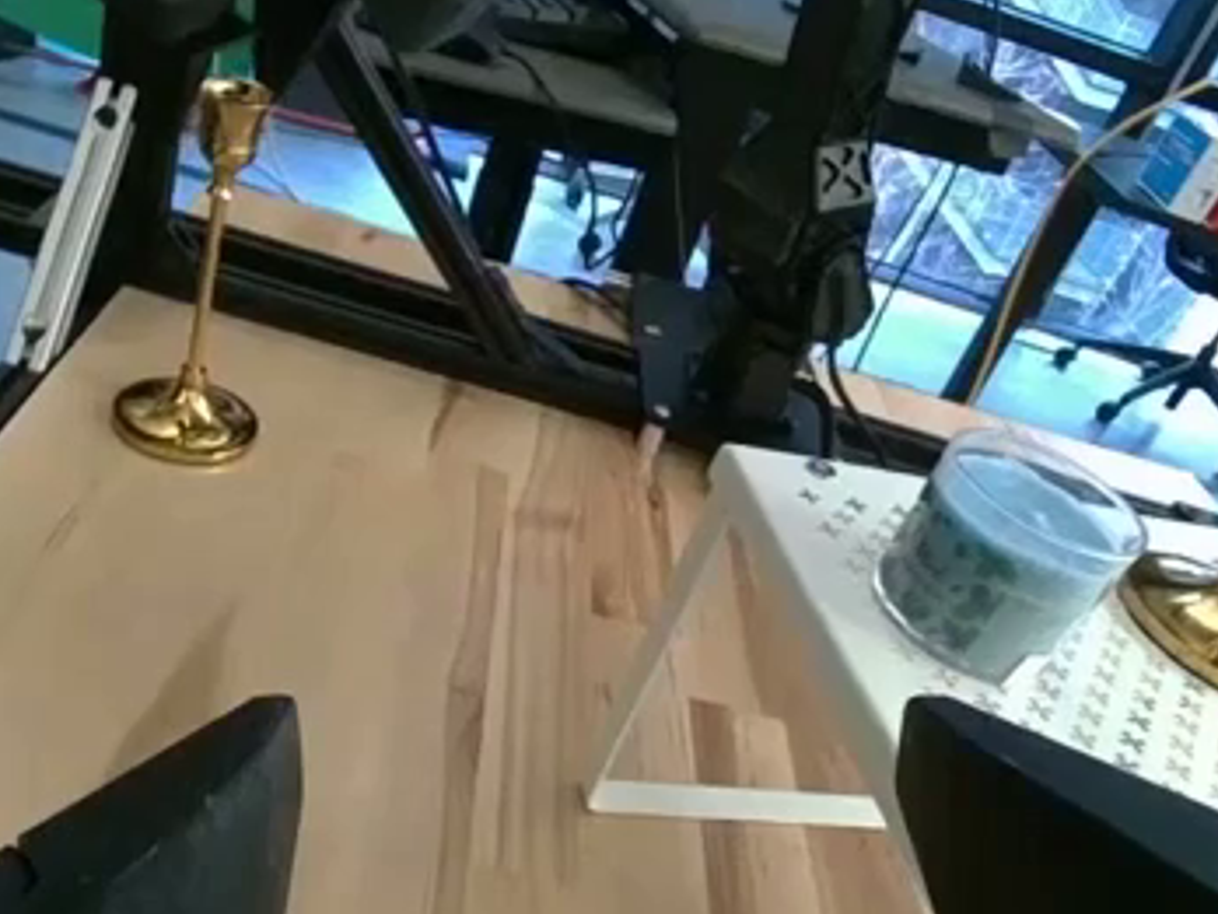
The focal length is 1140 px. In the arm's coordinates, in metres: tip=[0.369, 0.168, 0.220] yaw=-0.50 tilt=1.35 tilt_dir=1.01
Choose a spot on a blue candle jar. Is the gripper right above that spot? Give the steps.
Blue candle jar: at (1020, 541)
Going straight down, the gripper lands: below the image
Offset right in the image ≈ 0.121 m
Offset up in the image ≈ 0.140 m
Image right, in the arm's axes = (cos(yaw), sin(yaw)) = (cos(-0.50), sin(-0.50)) = (0.878, -0.479)
Image up, in the arm's axes = (-sin(yaw), cos(yaw)) = (0.479, 0.878)
Move = offset right × image right + offset up × image up = 0.121 × (0.878, -0.479) + 0.140 × (0.479, 0.878) = (0.173, 0.065) m
Goal = tip + move = (0.369, 0.168) + (0.173, 0.065) = (0.542, 0.233) m
Length of the move = √(0.173² + 0.065²) = 0.185 m
Lined up (within 0.02 m)? 0.185 ≥ 0.02, so no
